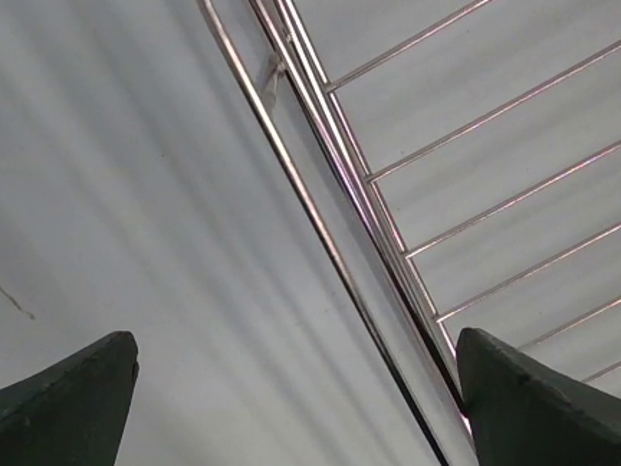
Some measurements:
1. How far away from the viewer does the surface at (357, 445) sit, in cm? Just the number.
24.5
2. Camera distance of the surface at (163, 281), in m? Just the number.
0.198
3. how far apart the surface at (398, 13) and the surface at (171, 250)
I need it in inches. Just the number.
4.2
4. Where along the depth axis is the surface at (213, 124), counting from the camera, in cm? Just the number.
17.9
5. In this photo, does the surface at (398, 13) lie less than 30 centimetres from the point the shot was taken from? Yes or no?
yes
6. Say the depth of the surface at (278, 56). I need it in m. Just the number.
0.174
